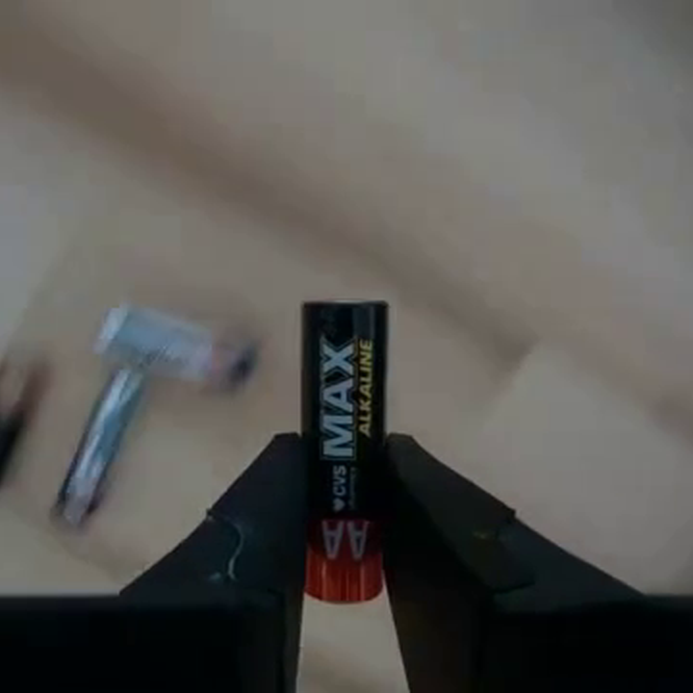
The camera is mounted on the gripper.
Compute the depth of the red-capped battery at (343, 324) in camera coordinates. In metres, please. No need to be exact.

0.10

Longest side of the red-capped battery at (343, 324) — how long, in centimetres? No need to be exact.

5

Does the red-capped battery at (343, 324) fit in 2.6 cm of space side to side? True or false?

True

